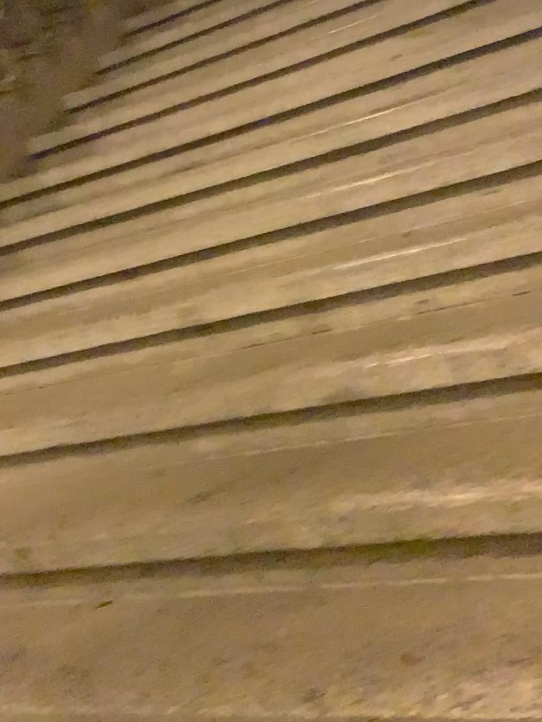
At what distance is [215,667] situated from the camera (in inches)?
68.6

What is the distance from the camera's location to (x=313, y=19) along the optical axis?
12.8ft

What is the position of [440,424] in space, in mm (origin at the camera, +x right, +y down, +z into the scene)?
(314, 116, 1958)

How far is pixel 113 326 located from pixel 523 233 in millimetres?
1156

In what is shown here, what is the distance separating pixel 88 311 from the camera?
2976 mm

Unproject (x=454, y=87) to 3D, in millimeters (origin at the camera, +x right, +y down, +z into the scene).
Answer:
(512, -761, 2873)

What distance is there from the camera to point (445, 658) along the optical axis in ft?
5.05

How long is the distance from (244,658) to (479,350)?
720 mm

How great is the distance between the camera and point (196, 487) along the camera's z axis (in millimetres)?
2155

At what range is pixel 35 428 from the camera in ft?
8.65

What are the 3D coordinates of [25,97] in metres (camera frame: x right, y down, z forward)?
(-1.02, -1.10, 4.26)

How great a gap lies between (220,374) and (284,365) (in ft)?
0.61

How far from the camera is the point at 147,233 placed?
10.4ft

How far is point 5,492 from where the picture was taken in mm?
2445

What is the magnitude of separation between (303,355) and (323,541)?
54 cm

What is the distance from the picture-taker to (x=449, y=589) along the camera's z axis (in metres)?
1.70
